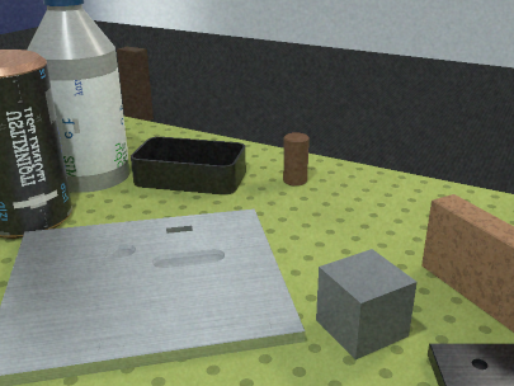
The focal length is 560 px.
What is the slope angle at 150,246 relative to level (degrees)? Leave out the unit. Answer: 0
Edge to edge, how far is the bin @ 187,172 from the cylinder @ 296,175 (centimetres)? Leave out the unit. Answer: 3.6
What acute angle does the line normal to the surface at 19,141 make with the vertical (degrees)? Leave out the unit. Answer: 90
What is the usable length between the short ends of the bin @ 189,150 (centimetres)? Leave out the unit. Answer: 8.8
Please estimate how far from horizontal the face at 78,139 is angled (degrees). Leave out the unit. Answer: 90
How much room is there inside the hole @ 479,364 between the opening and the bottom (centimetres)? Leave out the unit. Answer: 0.3
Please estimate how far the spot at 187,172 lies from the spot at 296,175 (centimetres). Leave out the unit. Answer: 9.2
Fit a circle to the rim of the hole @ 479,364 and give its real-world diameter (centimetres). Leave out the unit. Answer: 0.8
